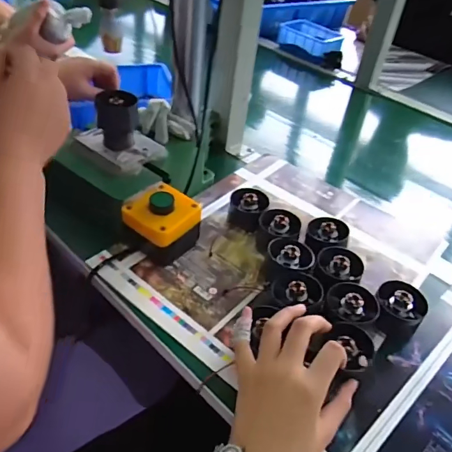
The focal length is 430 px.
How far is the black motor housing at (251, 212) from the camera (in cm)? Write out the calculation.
Edges: (247, 187), (247, 232)
Real size ≈ 5.6 cm
Apparent size = 232 − 187 = 45 px
Depth = focal length × real size / apparent size = 430 × 5.6 / 45 = 53.5 cm
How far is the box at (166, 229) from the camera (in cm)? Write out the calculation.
Edges: (161, 182), (161, 266)
Real size ≈ 9.8 cm
Apparent size = 266 − 182 = 84 px
Depth = focal length × real size / apparent size = 430 × 9.8 / 84 = 50.2 cm
